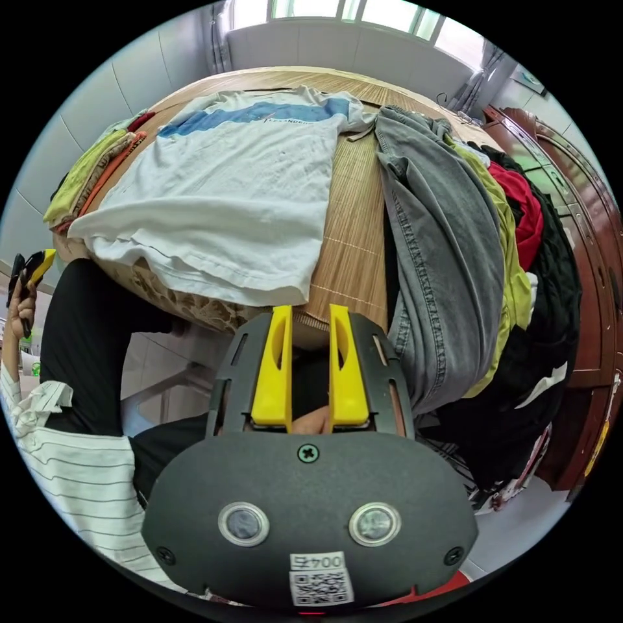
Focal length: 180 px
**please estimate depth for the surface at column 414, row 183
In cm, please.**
Depth: 17.6 centimeters.

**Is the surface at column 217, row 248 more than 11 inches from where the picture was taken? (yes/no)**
No.

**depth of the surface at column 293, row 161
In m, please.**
Roughly 0.238 meters from the viewpoint.

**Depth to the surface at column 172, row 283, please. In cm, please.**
It's about 18.7 centimeters away.

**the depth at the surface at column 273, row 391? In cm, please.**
Estimated at 6.8 centimeters.

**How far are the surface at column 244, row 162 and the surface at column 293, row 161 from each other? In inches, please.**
My estimate is 3.3 inches.

